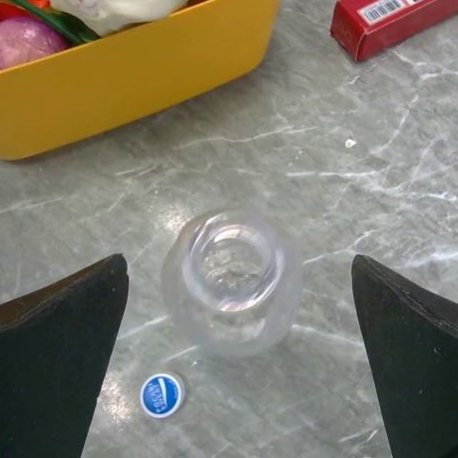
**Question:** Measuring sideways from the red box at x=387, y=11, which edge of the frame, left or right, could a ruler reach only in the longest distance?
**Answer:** Left.

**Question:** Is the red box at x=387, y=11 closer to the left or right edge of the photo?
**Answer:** Right.

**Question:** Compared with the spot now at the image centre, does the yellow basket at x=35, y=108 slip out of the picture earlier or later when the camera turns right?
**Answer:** Earlier.

